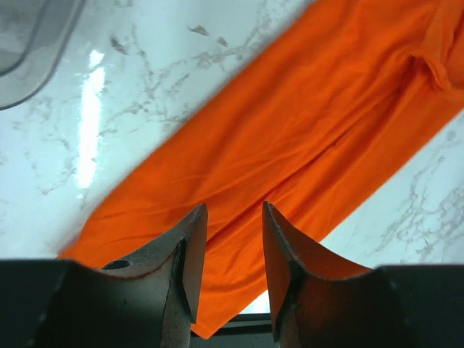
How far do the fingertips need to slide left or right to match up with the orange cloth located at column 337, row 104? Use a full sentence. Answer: The arm's lateral step to align the jaws with the orange cloth is 0.102 m right.
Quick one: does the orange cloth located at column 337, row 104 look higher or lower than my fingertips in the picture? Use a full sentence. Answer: In the picture, the orange cloth located at column 337, row 104 appears higher than the fingertips.
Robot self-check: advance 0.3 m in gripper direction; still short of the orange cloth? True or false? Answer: false
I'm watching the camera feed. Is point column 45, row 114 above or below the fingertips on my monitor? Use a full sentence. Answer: In the picture, point column 45, row 114 is above the fingertips.
